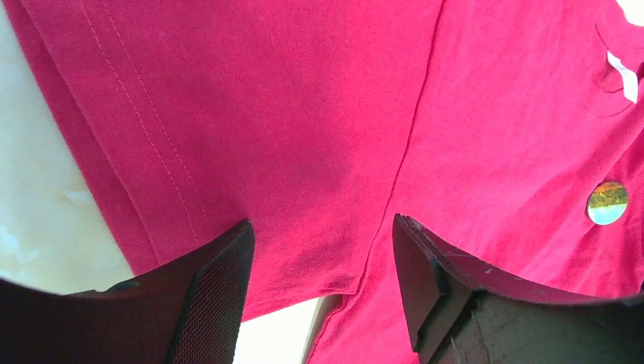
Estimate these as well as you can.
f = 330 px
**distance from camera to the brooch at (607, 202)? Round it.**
Its depth is about 31cm.

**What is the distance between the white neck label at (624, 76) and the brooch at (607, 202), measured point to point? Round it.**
Somewhere around 12cm.

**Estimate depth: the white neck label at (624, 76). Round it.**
Somewhere near 26cm.

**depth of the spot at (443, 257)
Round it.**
Depth: 10cm.

